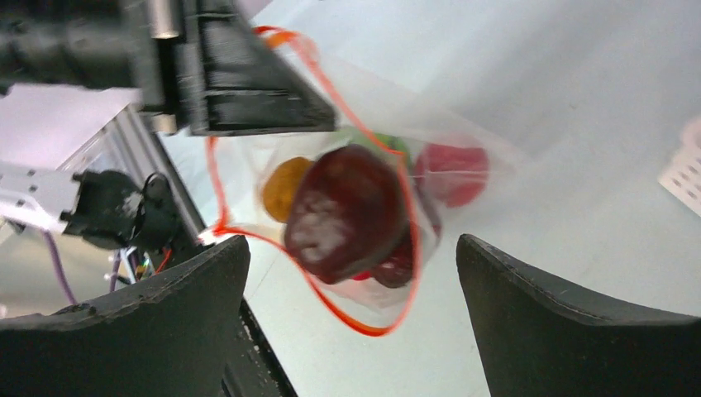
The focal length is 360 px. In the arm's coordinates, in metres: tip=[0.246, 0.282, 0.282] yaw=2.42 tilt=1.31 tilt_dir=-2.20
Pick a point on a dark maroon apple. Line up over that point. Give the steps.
Dark maroon apple: pixel (346, 221)
Spot straight below the gripper: (439, 309)
Error right in the picture ≈ -0.018 m
Error up in the picture ≈ 0.023 m
Picture right, in the arm's axes = (cos(yaw), sin(yaw)) = (cos(2.42), sin(2.42)) = (-0.751, 0.661)
Picture up, in the arm's axes = (-sin(yaw), cos(yaw)) = (-0.661, -0.751)
Move = error right × picture right + error up × picture up = -0.018 × (-0.751, 0.661) + 0.023 × (-0.661, -0.751) = (-0.002, -0.029) m
Goal = tip + move = (0.246, 0.282) + (-0.002, -0.029) = (0.244, 0.253) m
Length of the move = √((-0.002)² + (-0.029)²) = 0.029 m
Lined up before the move (within 0.02 m)? 0.029 ≥ 0.02, so no
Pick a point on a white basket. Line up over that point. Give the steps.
White basket: pixel (679, 178)
Spot straight below the gripper: (439, 309)
Error right in the picture ≈ 0.230 m
Error up in the picture ≈ 0.101 m
Picture right, in the arm's axes = (cos(yaw), sin(yaw)) = (cos(2.42), sin(2.42)) = (-0.751, 0.661)
Picture up, in the arm's axes = (-sin(yaw), cos(yaw)) = (-0.661, -0.751)
Move = error right × picture right + error up × picture up = 0.230 × (-0.751, 0.661) + 0.101 × (-0.661, -0.751) = (-0.239, 0.076) m
Goal = tip + move = (0.246, 0.282) + (-0.239, 0.076) = (0.007, 0.358) m
Length of the move = √((-0.239)² + 0.076²) = 0.251 m
Lined up before the move (within 0.02 m)? 0.251 ≥ 0.02, so no
